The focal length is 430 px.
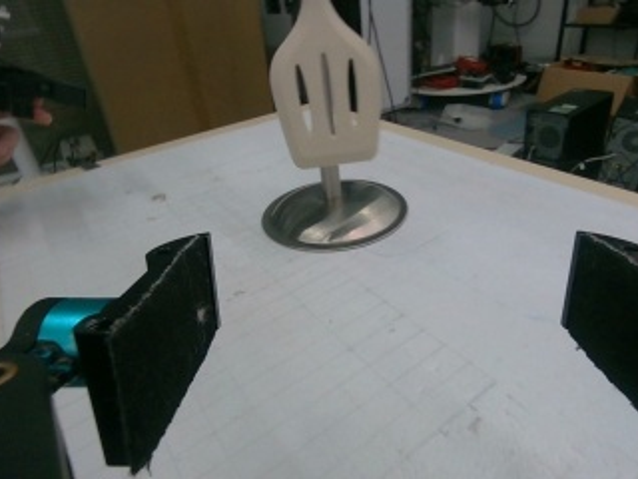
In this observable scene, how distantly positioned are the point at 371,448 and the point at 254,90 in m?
2.10

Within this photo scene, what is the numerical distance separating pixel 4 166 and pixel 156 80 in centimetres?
113.5

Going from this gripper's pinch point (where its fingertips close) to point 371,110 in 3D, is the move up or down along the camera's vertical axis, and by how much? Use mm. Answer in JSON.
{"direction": "up", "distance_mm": 119}

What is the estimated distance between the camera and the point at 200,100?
202.9 cm

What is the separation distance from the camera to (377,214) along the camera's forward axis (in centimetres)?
41.6

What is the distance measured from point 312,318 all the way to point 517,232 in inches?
7.89

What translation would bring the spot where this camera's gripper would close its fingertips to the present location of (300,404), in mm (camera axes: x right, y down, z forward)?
(-26, 88, 138)

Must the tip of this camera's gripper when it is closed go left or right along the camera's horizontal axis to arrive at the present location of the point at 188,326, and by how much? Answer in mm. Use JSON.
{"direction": "left", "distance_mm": 40}

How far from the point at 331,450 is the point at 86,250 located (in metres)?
0.33

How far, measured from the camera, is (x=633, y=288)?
74 mm

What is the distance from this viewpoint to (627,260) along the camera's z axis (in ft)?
0.25

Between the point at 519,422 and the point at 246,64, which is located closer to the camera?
the point at 519,422

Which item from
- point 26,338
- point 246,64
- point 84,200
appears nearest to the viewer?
point 26,338

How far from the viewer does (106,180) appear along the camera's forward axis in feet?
1.96

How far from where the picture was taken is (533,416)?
0.22 m

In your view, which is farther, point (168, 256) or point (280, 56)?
point (280, 56)

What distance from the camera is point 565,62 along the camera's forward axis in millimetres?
2417

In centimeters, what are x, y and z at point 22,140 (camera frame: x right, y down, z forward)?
(-137.5, -46.0, 208.9)

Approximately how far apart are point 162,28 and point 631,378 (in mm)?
2118

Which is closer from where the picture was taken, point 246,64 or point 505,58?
point 246,64

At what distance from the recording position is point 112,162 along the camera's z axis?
0.71m

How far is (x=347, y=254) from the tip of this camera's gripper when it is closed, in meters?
0.26

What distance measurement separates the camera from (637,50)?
268.0cm

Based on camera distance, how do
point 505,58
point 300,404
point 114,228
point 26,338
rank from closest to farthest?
point 26,338, point 300,404, point 114,228, point 505,58

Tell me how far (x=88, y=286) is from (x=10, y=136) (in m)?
0.23

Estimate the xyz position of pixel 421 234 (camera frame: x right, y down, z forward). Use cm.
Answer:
(9.3, -0.4, 38.8)

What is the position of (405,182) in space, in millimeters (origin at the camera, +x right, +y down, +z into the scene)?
(98, -64, 484)
